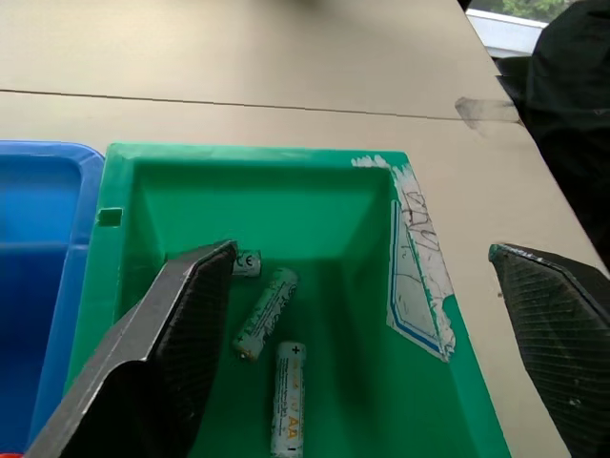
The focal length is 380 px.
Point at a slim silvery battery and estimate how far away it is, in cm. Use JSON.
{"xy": [246, 266], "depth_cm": 20.4}
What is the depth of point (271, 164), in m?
0.162
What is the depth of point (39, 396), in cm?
11.3
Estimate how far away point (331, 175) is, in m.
0.172
